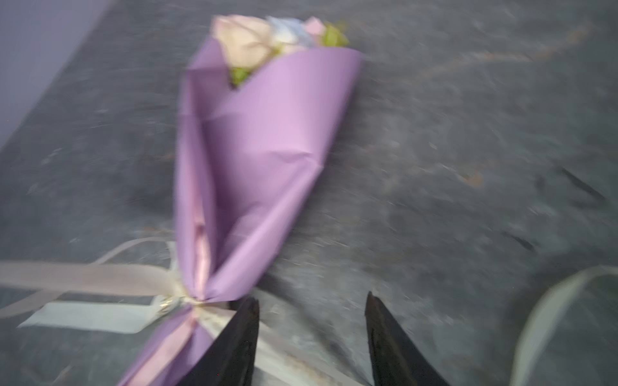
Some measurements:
In which direction and by how much should the end effector translate sideways to align with the bouquet near x=244, y=40? In metres, please.

Left by 0.070 metres.

How far should the end effector advance along its axis to be level with the bouquet near x=244, y=40? In metres, please.

0.214 metres.

Give the up/down error between the gripper's forward axis and the bouquet near x=244, y=40, measured in the wrist camera view. In metres, please.

Up by 0.113 metres.

